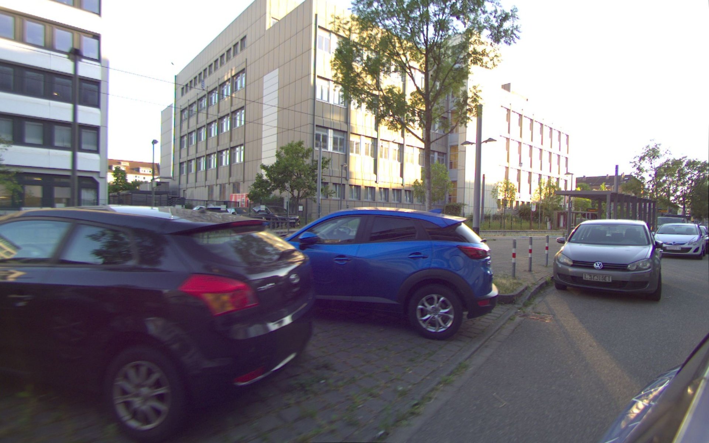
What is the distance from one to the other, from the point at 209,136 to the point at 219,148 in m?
6.14

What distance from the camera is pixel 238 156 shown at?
4792cm

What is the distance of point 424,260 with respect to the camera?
4.43 m

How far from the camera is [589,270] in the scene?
6948 mm

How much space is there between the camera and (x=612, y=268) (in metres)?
6.70

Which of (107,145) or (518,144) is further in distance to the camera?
(518,144)

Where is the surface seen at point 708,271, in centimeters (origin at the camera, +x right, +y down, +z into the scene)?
(1017, 149, 1038)

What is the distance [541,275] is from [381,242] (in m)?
5.57

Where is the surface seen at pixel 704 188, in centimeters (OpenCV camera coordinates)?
(3178, -246, 3281)

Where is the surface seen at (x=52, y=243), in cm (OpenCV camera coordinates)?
(-218, 18, 268)

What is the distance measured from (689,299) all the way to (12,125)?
1312 inches

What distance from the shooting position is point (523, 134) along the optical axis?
63379 mm

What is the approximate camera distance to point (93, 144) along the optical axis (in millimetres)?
26572

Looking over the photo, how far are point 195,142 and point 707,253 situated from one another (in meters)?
61.6

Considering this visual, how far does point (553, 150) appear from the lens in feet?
236

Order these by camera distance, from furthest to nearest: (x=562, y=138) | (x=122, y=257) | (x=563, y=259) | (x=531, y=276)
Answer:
1. (x=562, y=138)
2. (x=531, y=276)
3. (x=563, y=259)
4. (x=122, y=257)

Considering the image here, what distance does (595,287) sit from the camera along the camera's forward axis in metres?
7.04

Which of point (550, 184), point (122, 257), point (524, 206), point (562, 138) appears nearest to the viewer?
point (122, 257)

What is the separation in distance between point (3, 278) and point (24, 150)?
28494 millimetres

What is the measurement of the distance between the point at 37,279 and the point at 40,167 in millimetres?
28727

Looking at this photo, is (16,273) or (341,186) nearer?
(16,273)

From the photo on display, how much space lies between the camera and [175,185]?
69.2m

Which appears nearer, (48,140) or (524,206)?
(48,140)
